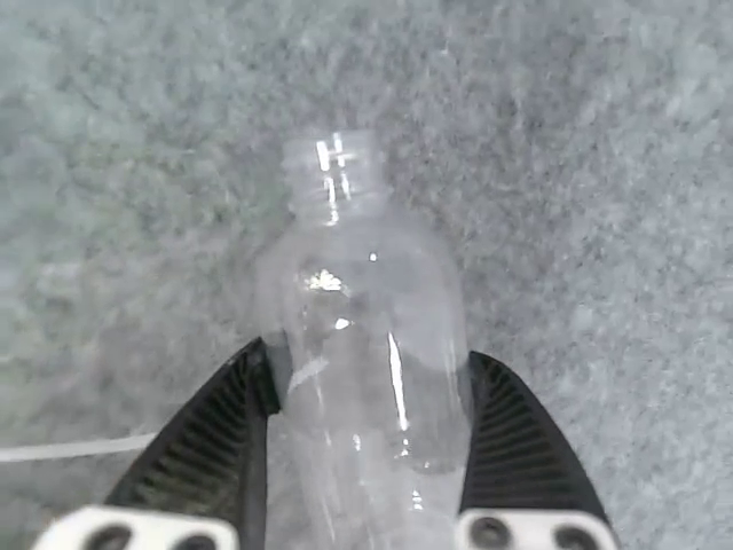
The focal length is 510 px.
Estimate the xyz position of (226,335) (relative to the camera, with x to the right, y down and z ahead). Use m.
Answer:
(-0.043, 0.017, 0.147)

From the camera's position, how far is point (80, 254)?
0.133 meters

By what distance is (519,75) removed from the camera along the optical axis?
16.0 centimetres

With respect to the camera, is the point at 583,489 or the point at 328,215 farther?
the point at 328,215

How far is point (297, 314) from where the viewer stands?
0.137 m

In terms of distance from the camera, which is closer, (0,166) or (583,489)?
(583,489)

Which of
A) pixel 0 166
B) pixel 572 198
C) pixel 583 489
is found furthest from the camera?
pixel 572 198

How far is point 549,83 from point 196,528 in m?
0.154

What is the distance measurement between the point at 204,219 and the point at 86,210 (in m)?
0.028

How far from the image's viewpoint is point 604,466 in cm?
19.4

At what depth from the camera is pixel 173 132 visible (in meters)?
0.135

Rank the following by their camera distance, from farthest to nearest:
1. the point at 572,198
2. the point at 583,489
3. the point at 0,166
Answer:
the point at 572,198, the point at 0,166, the point at 583,489

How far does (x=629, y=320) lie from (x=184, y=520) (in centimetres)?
16.3

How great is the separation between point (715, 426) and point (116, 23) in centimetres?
24.8

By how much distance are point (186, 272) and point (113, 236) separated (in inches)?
0.77

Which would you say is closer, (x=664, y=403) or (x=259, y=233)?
(x=259, y=233)

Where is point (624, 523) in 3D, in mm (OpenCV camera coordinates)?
(96, 96, 201)

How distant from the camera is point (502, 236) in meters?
0.167

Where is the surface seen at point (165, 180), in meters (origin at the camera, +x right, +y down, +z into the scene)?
(-0.056, -0.025, 0.136)

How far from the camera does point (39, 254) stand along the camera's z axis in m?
0.130

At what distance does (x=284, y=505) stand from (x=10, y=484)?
0.076 m

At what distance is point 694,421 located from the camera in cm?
20.3

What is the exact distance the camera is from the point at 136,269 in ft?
0.450
